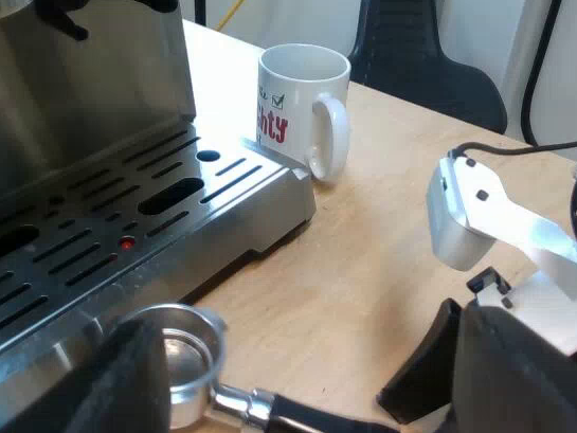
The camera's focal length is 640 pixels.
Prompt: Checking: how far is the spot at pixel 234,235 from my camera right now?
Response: That's 43.8 cm.

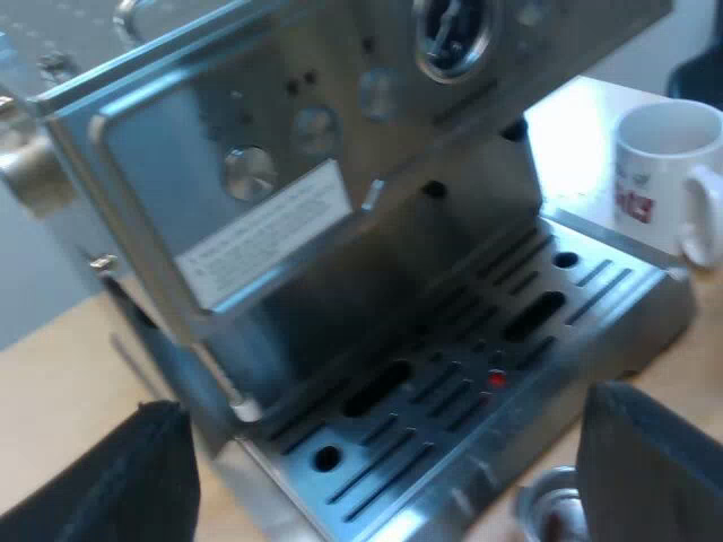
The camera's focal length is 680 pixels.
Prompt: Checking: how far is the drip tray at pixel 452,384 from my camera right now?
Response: That's 42.8 cm.

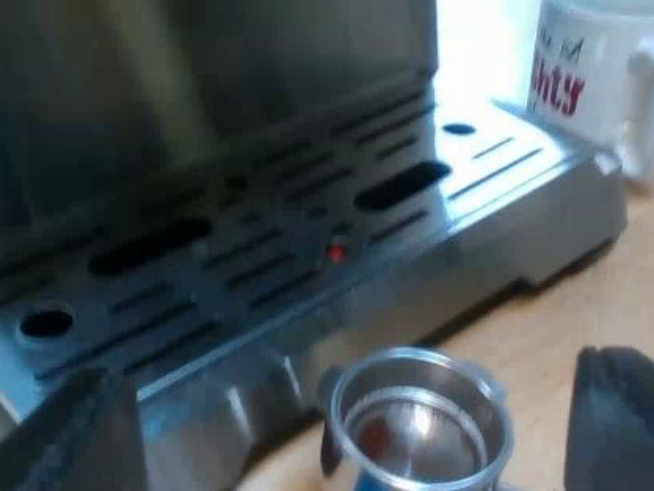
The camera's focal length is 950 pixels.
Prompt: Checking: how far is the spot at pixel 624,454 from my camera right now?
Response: That's 10.2 cm.

